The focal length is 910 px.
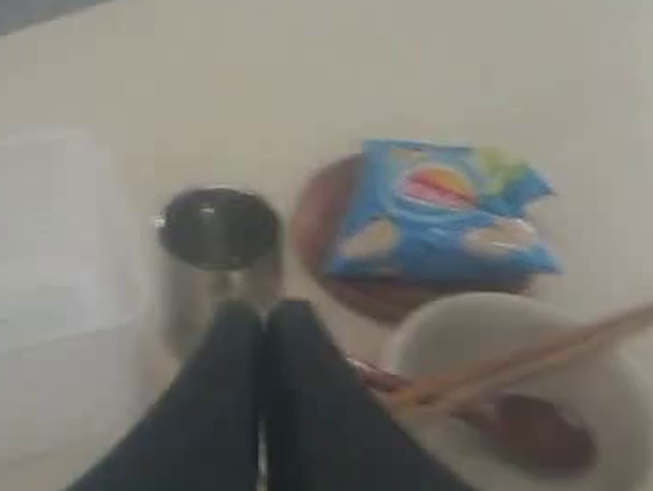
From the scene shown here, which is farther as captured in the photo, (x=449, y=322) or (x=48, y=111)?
(x=48, y=111)

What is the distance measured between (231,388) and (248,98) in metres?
0.60

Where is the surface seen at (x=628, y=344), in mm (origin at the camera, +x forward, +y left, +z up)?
(524, -165, -53)

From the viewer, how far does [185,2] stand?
0.78 metres

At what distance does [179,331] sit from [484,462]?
0.538 ft

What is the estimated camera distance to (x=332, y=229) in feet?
1.77

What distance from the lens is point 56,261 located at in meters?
0.54

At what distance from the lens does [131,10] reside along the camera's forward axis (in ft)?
2.51

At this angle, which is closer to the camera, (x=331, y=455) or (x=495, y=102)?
(x=331, y=455)

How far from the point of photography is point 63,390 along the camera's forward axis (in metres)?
0.42

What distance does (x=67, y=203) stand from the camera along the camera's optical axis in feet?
1.70

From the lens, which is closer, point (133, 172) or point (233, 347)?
point (233, 347)

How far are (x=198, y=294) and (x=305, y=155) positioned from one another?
0.695 feet

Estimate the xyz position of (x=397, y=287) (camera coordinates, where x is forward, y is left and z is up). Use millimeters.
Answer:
(527, -40, -23)

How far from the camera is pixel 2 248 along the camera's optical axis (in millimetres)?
525

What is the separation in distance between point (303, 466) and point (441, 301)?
39.6 cm

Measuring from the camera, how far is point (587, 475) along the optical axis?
1.459ft
